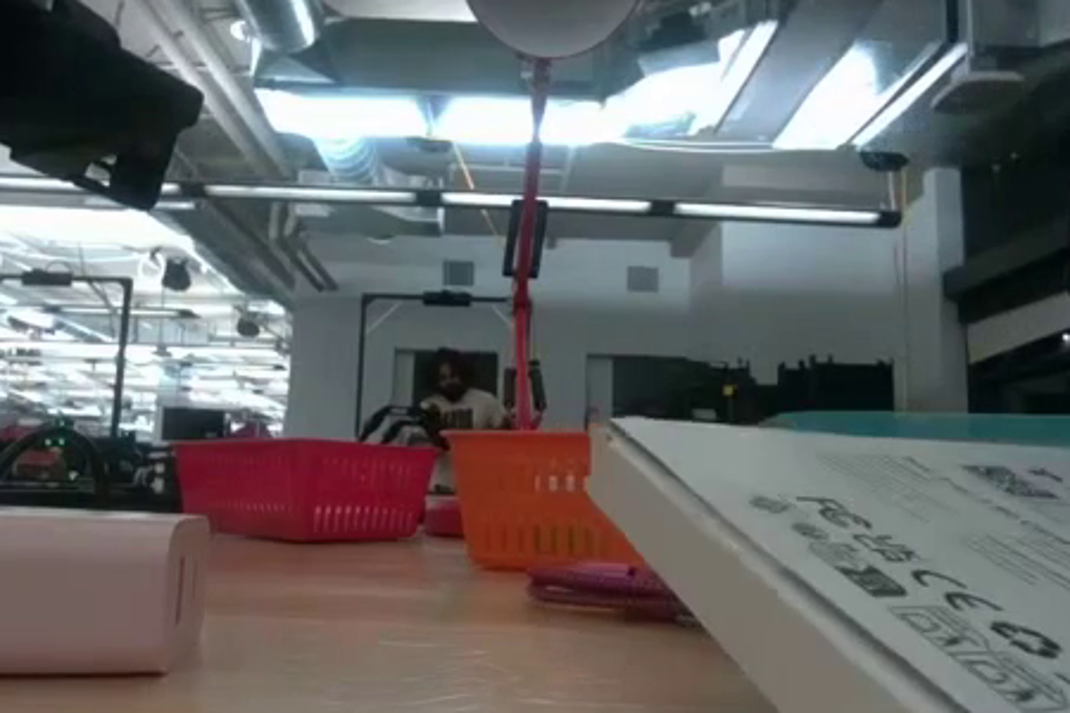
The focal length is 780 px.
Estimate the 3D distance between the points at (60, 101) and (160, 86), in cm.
2.9
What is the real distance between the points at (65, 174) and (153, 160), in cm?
6.3
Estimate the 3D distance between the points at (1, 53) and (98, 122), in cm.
3.6
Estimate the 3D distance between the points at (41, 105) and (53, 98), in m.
0.004
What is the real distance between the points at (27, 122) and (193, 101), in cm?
4.9
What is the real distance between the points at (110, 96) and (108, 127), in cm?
1.0
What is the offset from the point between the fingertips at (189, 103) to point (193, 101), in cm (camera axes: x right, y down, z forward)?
0.2, -0.1, 0.0
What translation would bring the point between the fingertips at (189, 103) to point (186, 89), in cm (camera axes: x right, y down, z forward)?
0.1, -0.3, -0.4
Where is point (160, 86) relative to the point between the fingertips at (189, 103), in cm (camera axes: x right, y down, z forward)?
-0.7, -0.3, -0.5
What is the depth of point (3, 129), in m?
0.237
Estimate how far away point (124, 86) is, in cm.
23.2
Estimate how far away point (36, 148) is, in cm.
25.6
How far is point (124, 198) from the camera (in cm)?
32.1
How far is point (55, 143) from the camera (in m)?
0.253
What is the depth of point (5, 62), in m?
0.235
